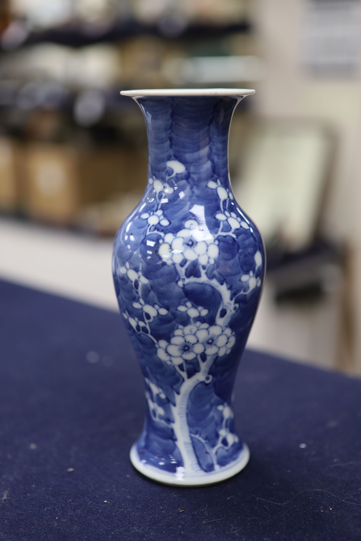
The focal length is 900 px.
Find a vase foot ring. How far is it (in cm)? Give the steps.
Position in the image: (195, 475)
Endpoints: (138, 470), (246, 465)
Span in the image = √((246 − 138)² + (470 − 465)²) = 108 px
Physical span ≈ 7.2 cm
Distance from the camera = focal length × physical span ÷ span in the image = 900 × 7.2 ÷ 108 = 60.0 cm
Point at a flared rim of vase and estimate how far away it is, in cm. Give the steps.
Position in the image: (188, 92)
Endpoints: (120, 92), (254, 91)
Span in the image = √((254 − 120)² + (92 − 91)²) = 134 px
Physical span ≈ 8.1 cm
Distance from the camera = focal length × physical span ÷ span in the image = 900 × 8.1 ÷ 134 = 54.4 cm
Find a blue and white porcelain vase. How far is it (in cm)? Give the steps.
Position in the image: (188, 286)
Endpoints: (188, 91), (188, 483)
Span in the image = 483 − 91 = 392 px
Physical span ≈ 25.0 cm
Distance from the camera = focal length × physical span ÷ span in the image = 900 × 25.0 ÷ 392 = 57.4 cm
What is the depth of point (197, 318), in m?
0.56
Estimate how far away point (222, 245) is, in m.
0.56
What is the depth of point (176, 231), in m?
0.56
